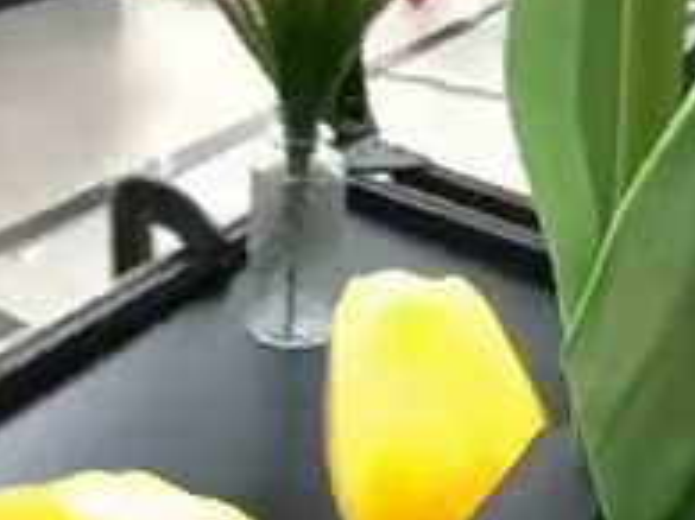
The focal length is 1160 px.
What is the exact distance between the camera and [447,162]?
0.93 meters

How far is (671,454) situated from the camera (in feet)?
0.27

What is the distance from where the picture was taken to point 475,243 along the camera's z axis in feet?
2.75

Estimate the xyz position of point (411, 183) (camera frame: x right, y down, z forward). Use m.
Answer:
(0.053, -0.059, 0.895)

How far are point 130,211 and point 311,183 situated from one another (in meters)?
0.19

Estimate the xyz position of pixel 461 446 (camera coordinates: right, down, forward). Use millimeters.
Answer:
(17, 26, 162)

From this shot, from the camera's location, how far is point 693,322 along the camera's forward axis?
0.08 m

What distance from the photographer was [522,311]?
766mm

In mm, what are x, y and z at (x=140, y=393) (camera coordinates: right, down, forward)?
(-113, 76, 672)

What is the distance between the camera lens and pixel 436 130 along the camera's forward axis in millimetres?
3116

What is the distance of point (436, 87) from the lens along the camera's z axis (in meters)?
3.40

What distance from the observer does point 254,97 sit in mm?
3274

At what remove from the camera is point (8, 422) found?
645 mm
